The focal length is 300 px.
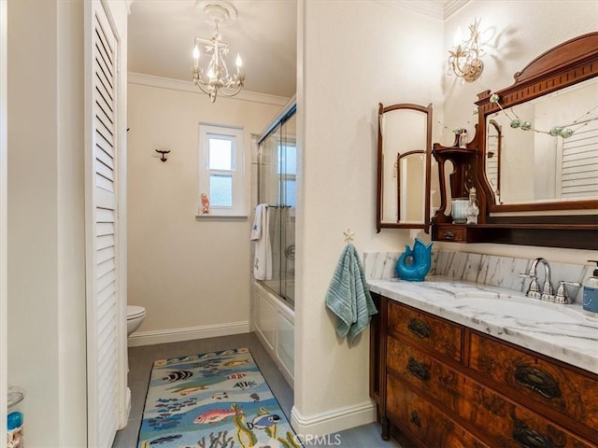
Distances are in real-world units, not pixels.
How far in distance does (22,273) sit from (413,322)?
1.61 meters

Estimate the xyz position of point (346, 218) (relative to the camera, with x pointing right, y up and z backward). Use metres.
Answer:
(0.27, 0.03, -1.75)

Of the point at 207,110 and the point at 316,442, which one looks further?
the point at 207,110

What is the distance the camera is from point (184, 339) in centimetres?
309

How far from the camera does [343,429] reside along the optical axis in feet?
5.77

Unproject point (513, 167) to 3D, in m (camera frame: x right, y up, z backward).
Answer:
(1.11, 0.29, -1.57)

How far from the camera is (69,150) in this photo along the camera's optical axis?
118 centimetres

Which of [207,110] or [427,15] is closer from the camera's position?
[427,15]

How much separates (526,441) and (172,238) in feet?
9.65

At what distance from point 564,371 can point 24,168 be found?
187 cm

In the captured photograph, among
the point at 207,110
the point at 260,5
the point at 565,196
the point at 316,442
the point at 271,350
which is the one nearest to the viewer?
the point at 565,196

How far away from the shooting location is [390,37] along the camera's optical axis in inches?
72.3

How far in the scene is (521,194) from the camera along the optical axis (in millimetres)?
1521

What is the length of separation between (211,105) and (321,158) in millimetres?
2013

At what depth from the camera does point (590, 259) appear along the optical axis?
1.24 metres

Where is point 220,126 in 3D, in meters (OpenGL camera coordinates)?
(-0.84, 1.04, -3.23)

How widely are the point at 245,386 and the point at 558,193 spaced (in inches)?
87.1

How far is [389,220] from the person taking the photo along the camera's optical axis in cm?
181

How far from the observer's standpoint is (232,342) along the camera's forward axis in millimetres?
3045

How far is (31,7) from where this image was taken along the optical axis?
3.58 feet

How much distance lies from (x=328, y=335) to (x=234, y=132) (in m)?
2.41

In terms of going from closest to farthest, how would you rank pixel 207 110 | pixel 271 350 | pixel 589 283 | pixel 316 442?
pixel 589 283
pixel 316 442
pixel 271 350
pixel 207 110

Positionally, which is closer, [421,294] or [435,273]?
[421,294]
